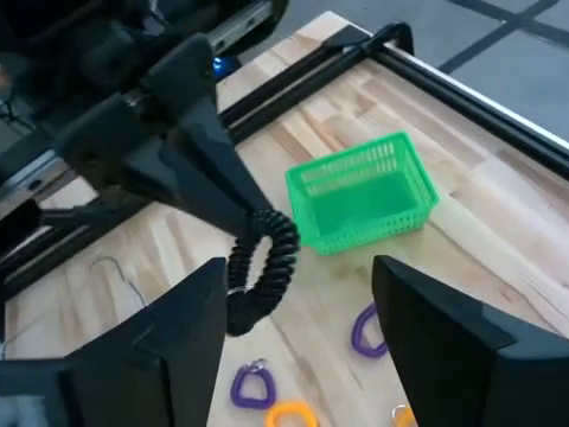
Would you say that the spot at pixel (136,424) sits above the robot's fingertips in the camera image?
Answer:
no
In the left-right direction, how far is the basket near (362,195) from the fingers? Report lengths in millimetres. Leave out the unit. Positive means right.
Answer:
105
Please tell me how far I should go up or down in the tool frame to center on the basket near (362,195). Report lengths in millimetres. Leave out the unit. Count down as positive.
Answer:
98
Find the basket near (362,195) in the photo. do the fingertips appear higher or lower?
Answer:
lower
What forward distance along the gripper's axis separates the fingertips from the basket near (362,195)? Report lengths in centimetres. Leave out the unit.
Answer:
37.1
